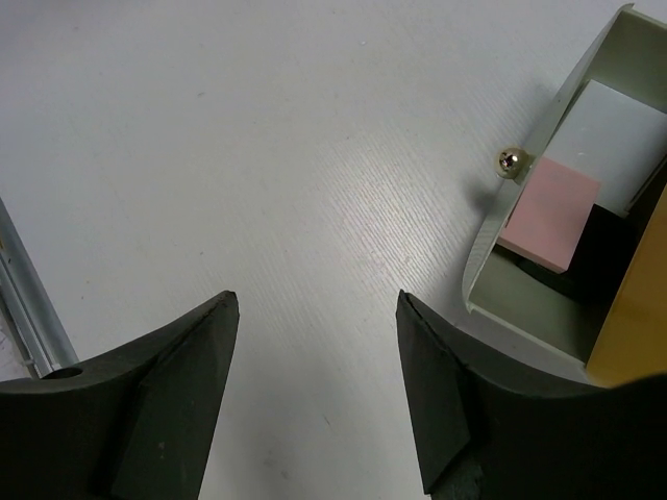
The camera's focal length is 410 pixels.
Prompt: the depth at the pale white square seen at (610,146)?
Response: Roughly 28.9 centimeters.

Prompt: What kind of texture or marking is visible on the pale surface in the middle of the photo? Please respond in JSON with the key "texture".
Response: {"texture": "fine parallel lines"}

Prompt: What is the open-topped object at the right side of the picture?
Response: A pale drawer or box

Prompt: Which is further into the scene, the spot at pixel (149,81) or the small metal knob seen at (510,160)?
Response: The spot at pixel (149,81), by depth.

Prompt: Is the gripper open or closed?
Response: It is open.

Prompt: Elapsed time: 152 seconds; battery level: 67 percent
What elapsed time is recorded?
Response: The recorded elapsed time is 152 seconds.

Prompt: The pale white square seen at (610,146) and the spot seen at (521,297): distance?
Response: Around 12.9 centimeters.

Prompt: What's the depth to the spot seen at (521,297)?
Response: 27.3 centimeters from the camera.

